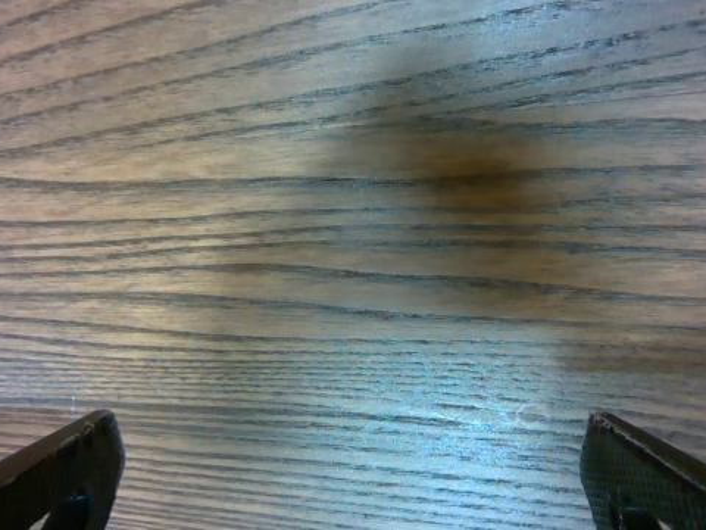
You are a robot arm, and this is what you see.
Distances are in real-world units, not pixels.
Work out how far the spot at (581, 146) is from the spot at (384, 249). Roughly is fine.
~5 centimeters

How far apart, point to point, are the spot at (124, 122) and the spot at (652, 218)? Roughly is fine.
It's about 12 centimeters.

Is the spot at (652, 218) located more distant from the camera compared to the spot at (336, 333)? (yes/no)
no

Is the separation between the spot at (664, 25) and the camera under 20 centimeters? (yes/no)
yes

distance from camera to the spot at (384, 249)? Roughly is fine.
11 centimeters from the camera.

